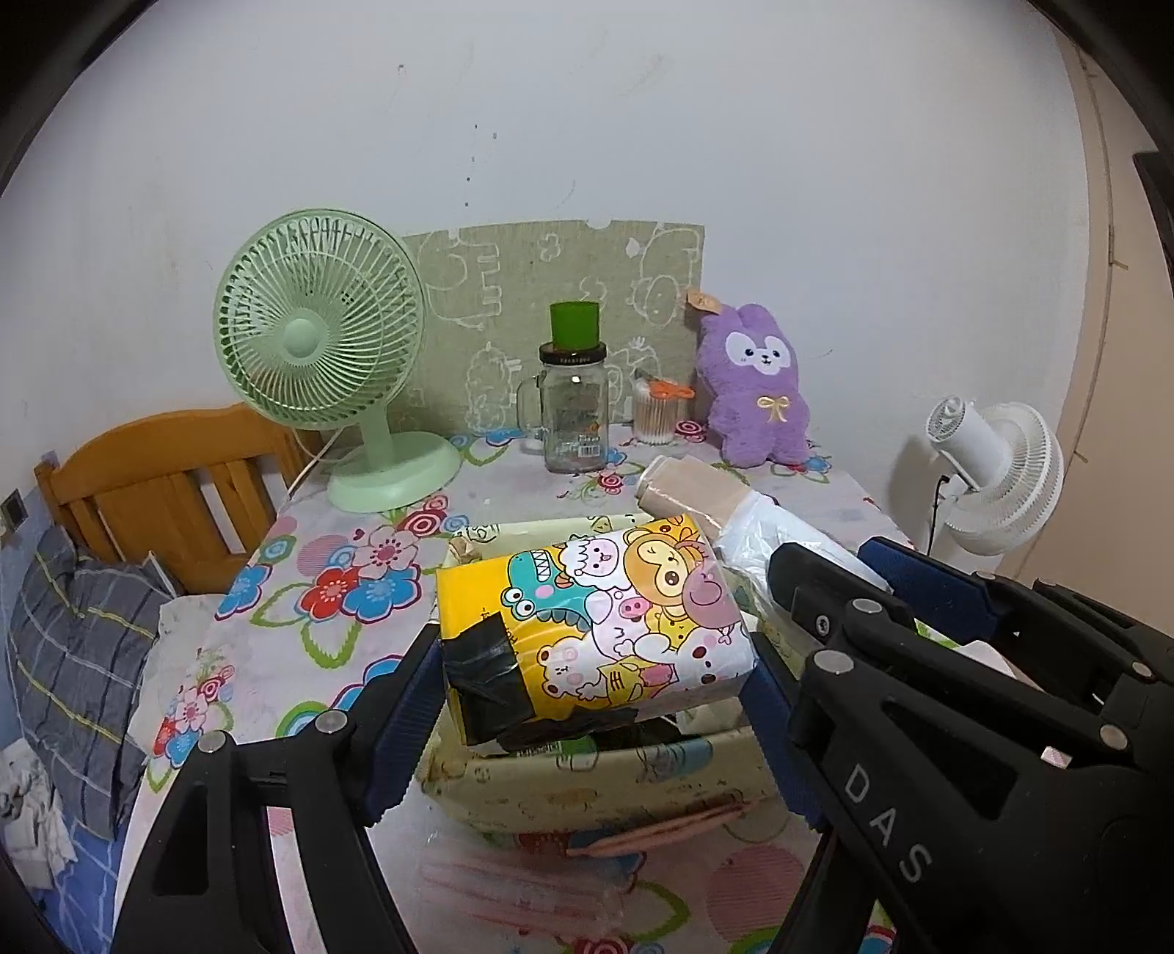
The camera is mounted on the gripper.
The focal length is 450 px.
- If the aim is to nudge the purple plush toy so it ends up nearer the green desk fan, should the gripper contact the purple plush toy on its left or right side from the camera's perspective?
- Right.
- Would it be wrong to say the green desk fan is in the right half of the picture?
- Yes.
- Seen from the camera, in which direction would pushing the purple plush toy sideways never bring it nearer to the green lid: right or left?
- Right.
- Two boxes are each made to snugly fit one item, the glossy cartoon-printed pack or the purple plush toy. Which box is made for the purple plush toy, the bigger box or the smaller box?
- The bigger box.
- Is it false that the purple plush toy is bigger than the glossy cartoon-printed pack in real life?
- No.
